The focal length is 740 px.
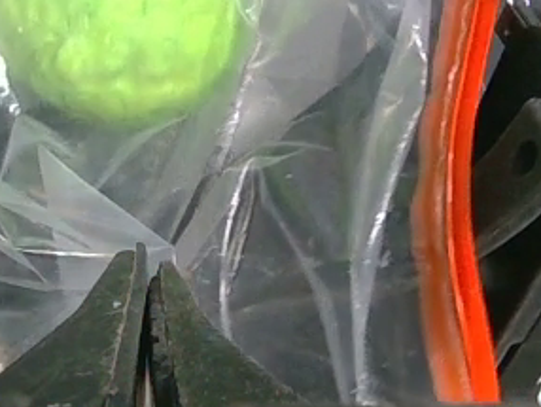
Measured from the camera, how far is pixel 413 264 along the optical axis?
171mm

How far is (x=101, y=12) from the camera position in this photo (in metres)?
0.180

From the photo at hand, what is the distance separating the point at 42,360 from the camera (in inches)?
3.50

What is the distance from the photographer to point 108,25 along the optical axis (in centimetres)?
18.1

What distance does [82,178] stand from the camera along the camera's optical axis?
207mm

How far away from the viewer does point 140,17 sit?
0.182 metres

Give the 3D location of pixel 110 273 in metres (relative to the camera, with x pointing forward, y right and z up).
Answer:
(0.130, -0.028, -0.012)

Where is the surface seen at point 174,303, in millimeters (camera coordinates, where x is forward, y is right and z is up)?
(114, -15, -15)

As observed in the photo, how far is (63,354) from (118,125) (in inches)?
4.42

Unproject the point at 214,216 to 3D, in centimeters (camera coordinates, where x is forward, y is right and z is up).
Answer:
(22.3, -1.7, -0.4)

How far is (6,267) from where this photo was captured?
0.212m

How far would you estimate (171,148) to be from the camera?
20.9 cm

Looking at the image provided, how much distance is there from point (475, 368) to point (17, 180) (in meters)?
0.128

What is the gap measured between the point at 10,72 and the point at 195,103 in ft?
0.167

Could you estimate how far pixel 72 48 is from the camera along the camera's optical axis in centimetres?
18.1

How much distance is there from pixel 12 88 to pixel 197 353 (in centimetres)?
12.7
